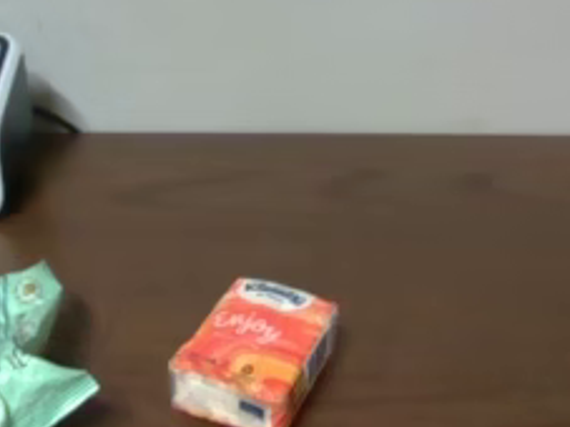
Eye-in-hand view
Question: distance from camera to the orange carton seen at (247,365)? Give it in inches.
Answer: 13.0 inches

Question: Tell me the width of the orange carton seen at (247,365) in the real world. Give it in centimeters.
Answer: 5.5 centimeters

